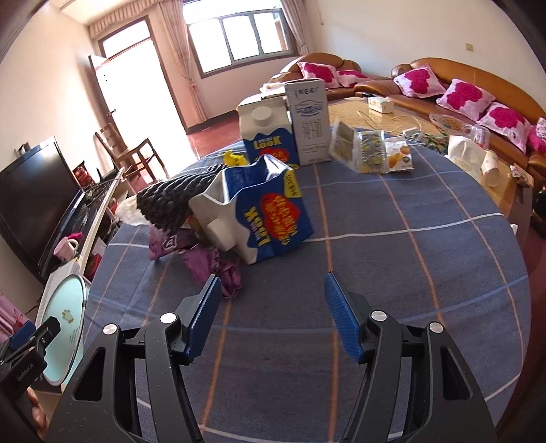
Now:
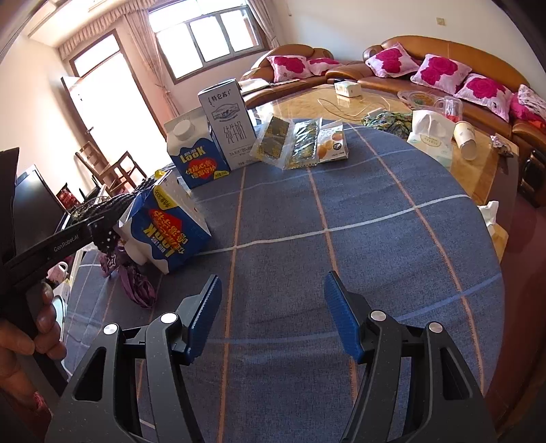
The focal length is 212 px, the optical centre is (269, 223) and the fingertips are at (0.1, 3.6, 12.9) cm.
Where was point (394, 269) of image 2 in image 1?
[464, 264]
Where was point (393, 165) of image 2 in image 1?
[450, 182]
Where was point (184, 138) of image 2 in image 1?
[263, 124]
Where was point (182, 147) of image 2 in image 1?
[258, 133]
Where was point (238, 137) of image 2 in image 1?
[314, 134]
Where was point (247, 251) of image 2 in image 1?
[343, 243]
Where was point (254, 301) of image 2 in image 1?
[360, 288]
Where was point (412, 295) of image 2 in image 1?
[477, 284]
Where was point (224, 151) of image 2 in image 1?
[298, 145]
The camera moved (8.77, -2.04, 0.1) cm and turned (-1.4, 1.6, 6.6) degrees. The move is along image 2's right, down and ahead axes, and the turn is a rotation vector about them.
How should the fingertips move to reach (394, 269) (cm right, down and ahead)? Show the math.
Same point in image 1: (464, 264)
Lens distortion: too large to triangulate
Depth by eye ≈ 13.7 cm
Right of the camera ≈ 9.4 cm
Down from the camera ≈ 3.4 cm
From the fingertips = (right, down, depth) − fingertips = (9.4, 3.4, 13.7) − (0.1, 3.6, 12.9) = (9.3, -0.2, 0.8) cm
Between the fingers? no
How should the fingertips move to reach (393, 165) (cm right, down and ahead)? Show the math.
Same point in image 1: (450, 182)
Lens distortion: too large to triangulate
Depth by eye ≈ 20.8 cm
Right of the camera ≈ 14.3 cm
Down from the camera ≈ -6.8 cm
From the fingertips = (right, down, depth) − fingertips = (14.3, -6.8, 20.8) − (0.1, 3.6, 12.9) = (14.2, -10.4, 7.9) cm
Between the fingers? no
